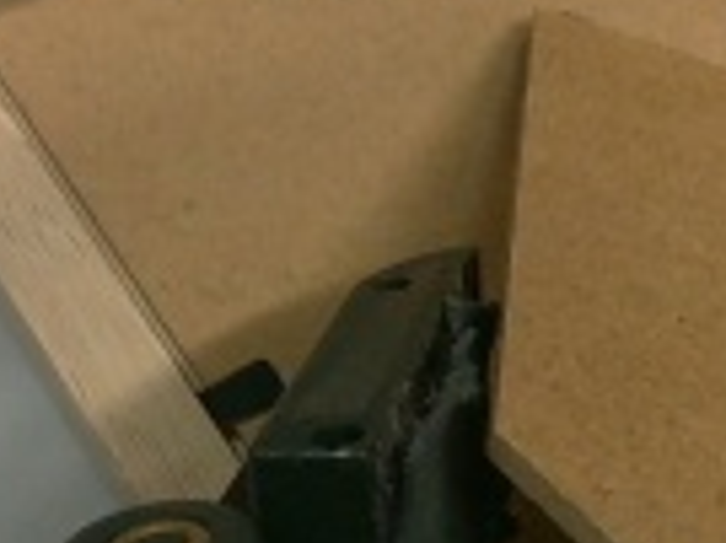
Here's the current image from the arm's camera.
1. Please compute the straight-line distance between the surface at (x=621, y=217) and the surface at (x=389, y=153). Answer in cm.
3.7 cm
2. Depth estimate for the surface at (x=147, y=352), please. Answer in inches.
4.4 in
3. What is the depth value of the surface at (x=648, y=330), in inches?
3.4 in
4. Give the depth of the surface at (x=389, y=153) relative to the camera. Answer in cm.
12.6 cm
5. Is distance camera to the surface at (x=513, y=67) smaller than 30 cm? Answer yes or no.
Yes
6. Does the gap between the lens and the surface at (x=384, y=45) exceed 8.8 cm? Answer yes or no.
Yes
